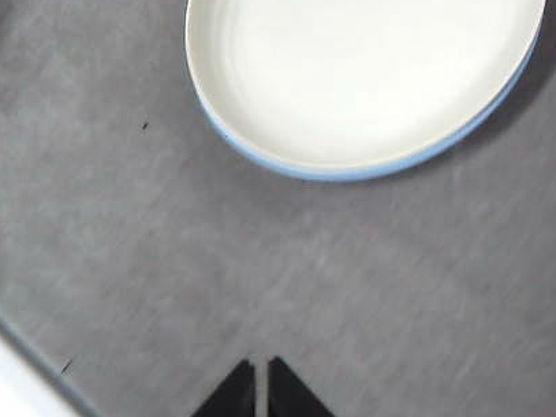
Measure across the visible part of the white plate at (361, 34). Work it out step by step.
Physical span: about 19.5 cm
Opposite edges: (186, 43), (533, 43)
Span in pixels = 533 - 186 = 347 px
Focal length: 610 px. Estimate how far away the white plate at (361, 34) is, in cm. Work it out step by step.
Depth = focal length * physical span / span in pixels = 610 * 19.5 / 347 = 34.3 cm
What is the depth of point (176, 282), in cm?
36.3
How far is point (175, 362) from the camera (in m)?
0.347
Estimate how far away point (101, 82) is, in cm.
42.7
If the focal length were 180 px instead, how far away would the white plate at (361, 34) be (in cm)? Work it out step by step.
Depth = focal length * physical span / span in pixels = 180 * 19.5 / 347 = 10.1 cm
